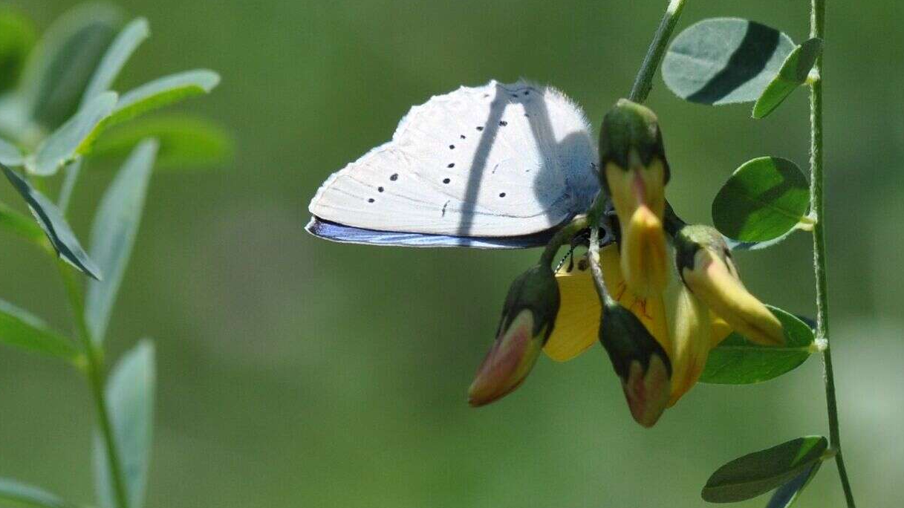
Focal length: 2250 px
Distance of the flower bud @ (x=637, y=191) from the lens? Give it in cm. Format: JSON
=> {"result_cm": 11.4}
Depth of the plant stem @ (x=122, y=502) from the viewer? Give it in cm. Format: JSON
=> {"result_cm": 15.2}
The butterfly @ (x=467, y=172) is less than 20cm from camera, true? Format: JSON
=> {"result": true}
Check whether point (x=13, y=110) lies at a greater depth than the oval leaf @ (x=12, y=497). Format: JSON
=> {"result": true}
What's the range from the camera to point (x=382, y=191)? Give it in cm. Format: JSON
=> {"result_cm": 11.8}
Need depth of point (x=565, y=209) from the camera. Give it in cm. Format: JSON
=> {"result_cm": 11.8}
